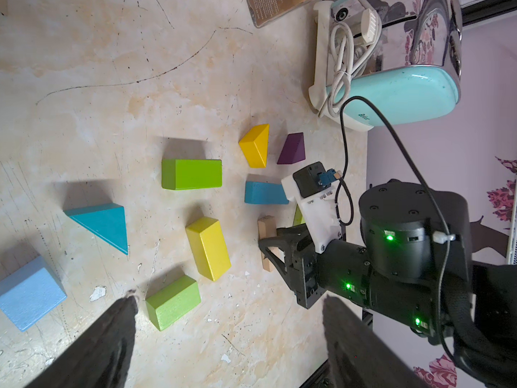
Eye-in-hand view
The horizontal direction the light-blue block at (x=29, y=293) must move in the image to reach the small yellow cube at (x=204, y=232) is right.
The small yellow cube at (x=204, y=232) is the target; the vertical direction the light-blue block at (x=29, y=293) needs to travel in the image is up.
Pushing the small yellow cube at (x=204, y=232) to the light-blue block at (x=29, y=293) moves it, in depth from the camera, closer
